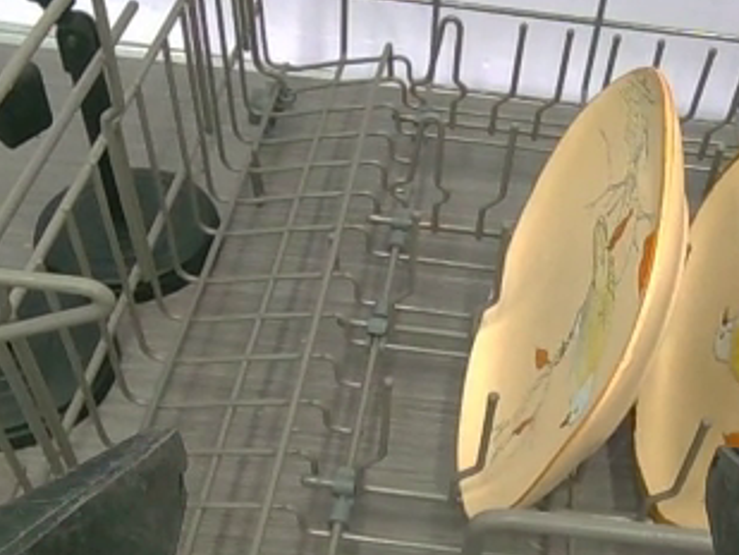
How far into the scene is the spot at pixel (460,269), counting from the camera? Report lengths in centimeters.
Around 58.5 centimeters.

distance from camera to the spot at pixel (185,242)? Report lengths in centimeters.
Around 58.1 centimeters.

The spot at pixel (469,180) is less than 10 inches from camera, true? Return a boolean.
False

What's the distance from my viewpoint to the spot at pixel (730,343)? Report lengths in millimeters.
Around 426 millimeters.

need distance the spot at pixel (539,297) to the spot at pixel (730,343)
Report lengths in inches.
Around 3.7 inches.

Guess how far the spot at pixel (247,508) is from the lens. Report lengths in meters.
Around 0.462 meters.

